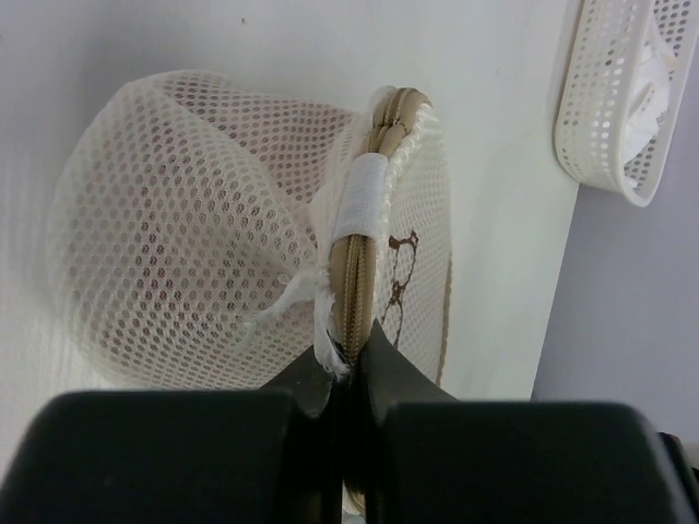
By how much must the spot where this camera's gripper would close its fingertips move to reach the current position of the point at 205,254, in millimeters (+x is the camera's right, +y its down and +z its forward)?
(-53, -22, 8)

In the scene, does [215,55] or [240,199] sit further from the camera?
[215,55]

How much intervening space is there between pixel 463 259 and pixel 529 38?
9.80 inches

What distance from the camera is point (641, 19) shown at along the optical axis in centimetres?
45.6

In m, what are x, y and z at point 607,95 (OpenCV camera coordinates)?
(0.286, -0.192, 0.481)

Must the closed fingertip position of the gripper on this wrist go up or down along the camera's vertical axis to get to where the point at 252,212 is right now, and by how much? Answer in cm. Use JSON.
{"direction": "up", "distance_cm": 3.7}

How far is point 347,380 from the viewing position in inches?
3.46

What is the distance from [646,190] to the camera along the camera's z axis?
23.97 inches

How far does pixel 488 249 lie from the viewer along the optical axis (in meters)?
0.483

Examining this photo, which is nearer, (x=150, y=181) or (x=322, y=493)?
(x=322, y=493)

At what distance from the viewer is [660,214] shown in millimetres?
623

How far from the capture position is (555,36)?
0.497 m

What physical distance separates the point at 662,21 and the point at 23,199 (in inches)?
32.16

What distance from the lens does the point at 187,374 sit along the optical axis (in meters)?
0.166

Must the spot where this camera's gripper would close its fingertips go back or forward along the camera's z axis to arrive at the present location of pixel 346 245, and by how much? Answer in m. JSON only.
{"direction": "back", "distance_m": 0.045}

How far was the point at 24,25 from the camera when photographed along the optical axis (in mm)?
178

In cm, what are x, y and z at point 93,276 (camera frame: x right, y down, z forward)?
(-9.7, 0.5, 15.8)

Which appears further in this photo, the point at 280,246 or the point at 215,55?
the point at 215,55

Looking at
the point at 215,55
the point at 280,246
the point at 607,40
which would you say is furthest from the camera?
the point at 607,40

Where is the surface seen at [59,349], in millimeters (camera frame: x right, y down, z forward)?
(-146, 42, 209)

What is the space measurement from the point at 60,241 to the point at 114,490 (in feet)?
0.515

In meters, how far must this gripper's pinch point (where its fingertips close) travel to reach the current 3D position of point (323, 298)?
0.048

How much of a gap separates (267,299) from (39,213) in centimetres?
12.3

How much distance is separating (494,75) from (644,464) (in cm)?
45.6

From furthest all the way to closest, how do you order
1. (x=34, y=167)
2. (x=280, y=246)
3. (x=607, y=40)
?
(x=607, y=40) → (x=34, y=167) → (x=280, y=246)

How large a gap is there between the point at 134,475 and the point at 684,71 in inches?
32.27

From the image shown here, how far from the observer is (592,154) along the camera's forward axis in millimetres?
512
